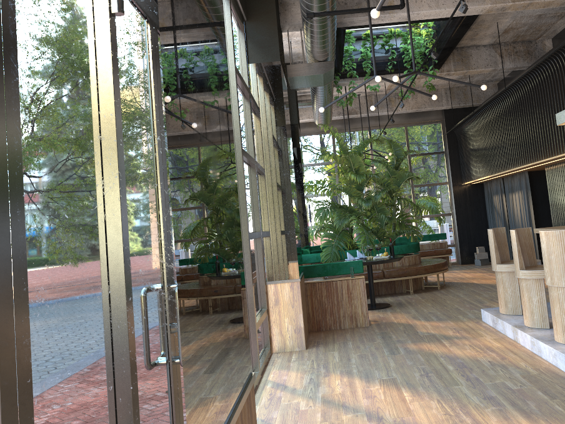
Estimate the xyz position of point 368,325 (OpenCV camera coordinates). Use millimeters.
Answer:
(1112, 1455, 7180)

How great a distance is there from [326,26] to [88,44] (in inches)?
197

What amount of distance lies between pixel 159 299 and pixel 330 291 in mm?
6021

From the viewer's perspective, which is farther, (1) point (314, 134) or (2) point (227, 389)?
(1) point (314, 134)

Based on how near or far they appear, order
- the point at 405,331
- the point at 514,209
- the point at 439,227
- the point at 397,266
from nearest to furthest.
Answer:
the point at 405,331, the point at 397,266, the point at 514,209, the point at 439,227

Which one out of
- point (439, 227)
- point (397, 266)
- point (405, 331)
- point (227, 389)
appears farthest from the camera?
point (439, 227)

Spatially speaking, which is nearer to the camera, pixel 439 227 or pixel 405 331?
pixel 405 331

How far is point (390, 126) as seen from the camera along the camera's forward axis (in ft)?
47.0

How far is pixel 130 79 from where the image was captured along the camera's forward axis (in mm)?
1350

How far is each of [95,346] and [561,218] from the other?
31.7ft

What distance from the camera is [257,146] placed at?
6.33 m

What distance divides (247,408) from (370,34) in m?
4.60

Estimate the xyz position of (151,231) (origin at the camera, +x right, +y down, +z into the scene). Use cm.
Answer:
(-31, 4, 134)

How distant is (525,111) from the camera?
30.1 feet

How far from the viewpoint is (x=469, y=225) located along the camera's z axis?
13.9m

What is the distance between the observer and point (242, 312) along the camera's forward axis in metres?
2.21

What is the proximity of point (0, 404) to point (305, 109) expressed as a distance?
1282 centimetres

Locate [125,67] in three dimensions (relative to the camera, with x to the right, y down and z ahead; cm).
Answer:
(-38, -35, 135)

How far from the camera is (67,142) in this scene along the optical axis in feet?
4.45

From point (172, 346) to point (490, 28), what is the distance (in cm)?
938

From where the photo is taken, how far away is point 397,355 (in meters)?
5.52

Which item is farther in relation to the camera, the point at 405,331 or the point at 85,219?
the point at 405,331

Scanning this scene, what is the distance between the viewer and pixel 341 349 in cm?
607
